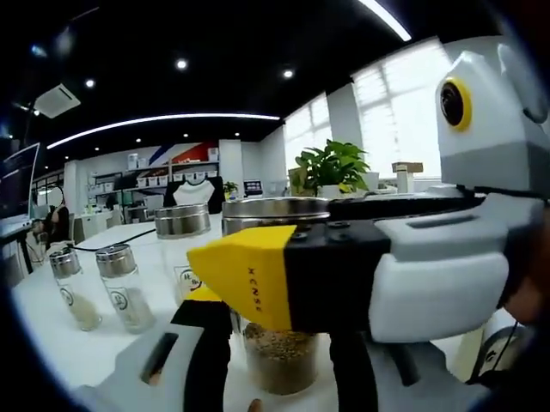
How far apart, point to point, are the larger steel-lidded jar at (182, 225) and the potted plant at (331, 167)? 0.77 metres or so.
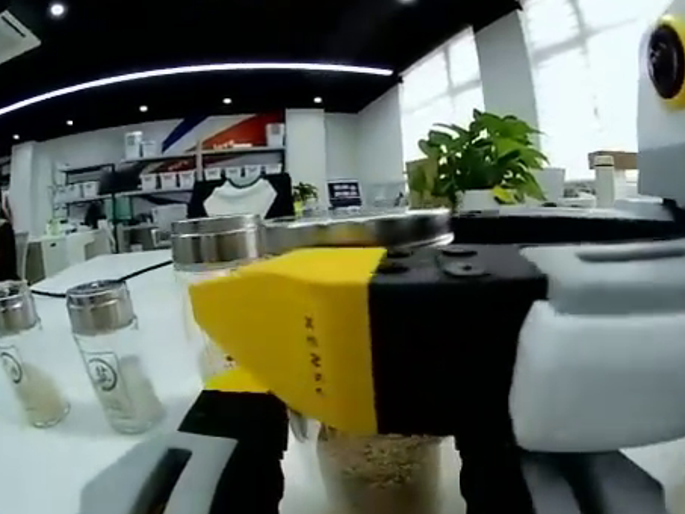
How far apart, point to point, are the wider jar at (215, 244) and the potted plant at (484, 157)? 0.78 metres or so.
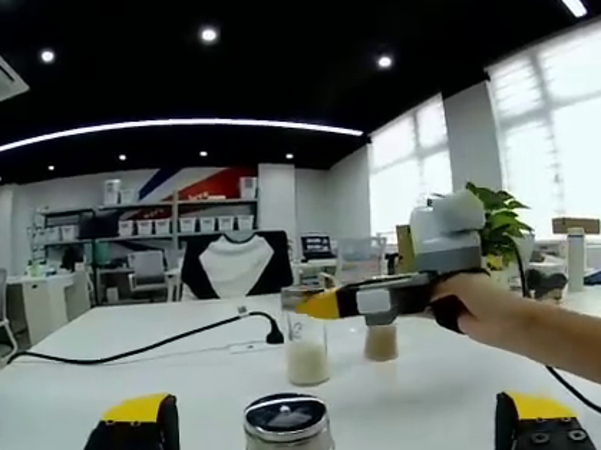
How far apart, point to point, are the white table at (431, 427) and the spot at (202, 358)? 0.36 metres or so.
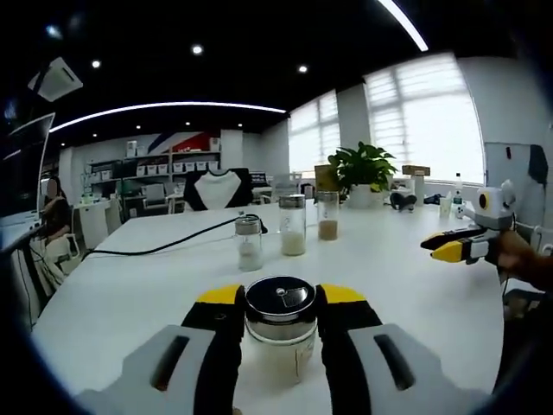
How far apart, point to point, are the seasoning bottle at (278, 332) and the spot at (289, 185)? 2.54 metres or so.
